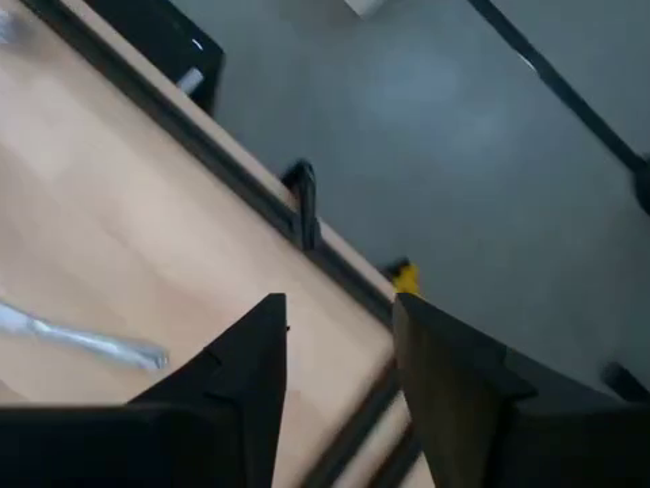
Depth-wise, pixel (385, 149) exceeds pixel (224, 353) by 132 centimeters.
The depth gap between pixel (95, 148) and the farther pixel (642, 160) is 134 centimeters.
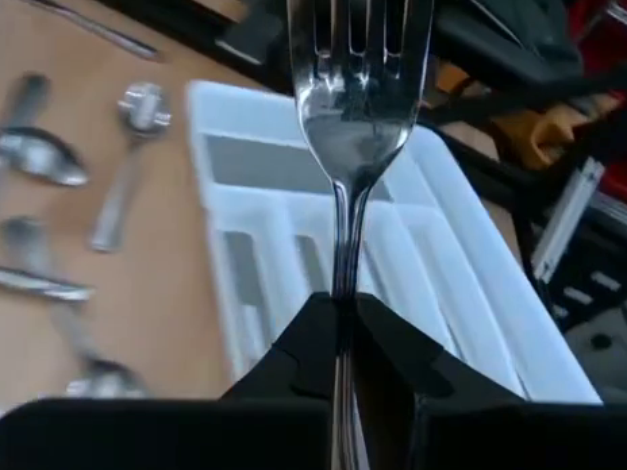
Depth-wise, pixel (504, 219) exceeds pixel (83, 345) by 32 centimeters.
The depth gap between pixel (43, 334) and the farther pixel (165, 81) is 19 centimeters.
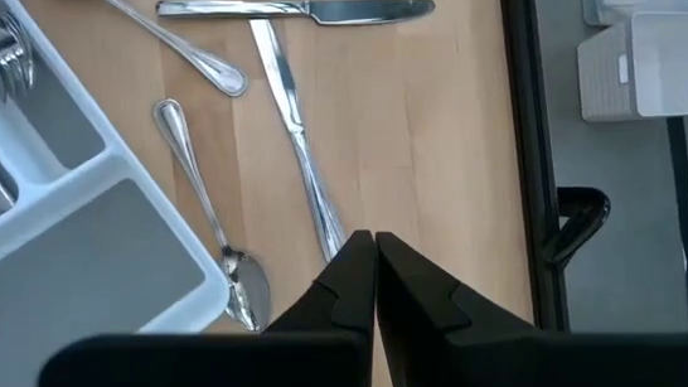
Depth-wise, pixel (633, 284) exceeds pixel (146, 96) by 113 centimeters.
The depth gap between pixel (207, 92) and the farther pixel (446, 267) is 5 centimeters.
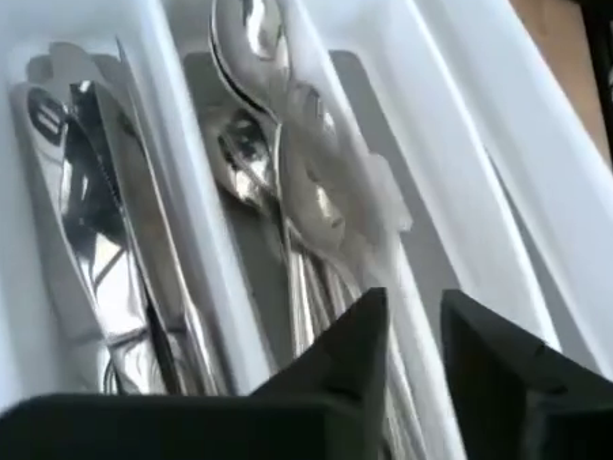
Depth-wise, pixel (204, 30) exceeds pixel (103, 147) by 3 centimeters.
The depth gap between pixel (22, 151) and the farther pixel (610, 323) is 4 centimeters.
